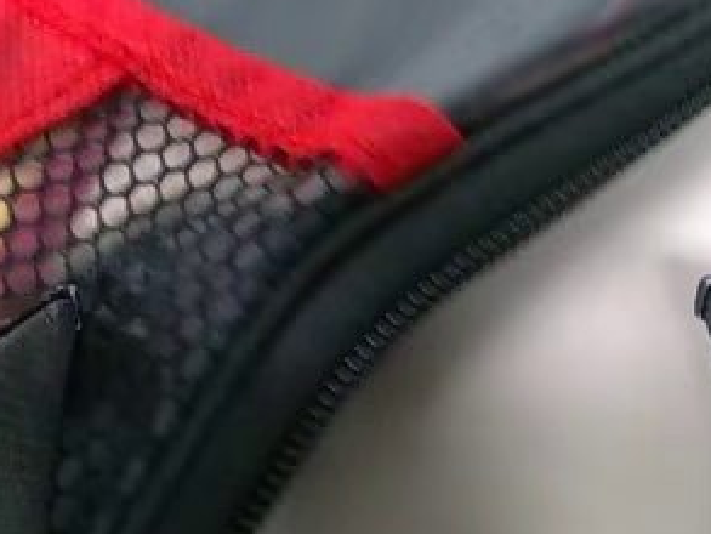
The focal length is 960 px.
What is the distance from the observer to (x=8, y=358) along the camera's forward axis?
79 mm

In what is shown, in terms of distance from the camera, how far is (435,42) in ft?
0.362

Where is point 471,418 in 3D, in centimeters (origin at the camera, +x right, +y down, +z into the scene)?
(1.3, 1.7, 11.0)

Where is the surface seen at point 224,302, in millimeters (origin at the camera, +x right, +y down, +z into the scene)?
(-13, 3, 94)

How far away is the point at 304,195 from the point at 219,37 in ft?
0.099

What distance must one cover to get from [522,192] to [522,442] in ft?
0.091

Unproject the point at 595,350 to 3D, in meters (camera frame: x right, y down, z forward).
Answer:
(0.027, 0.010, 0.112)

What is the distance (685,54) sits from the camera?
110 mm

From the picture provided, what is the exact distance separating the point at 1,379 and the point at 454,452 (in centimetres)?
5.3

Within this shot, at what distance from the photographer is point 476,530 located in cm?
10.6

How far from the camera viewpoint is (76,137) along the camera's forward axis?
0.378 ft

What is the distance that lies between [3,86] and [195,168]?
1.26 inches

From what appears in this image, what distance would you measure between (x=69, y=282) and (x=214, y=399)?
0.027 m

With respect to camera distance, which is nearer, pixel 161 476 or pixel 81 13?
pixel 161 476

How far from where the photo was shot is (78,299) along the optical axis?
0.338 ft

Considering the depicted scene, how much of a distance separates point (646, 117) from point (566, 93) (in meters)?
0.013

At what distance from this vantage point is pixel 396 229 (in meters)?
0.098

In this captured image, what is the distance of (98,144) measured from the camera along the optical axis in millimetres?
114

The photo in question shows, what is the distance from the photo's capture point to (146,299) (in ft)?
0.326
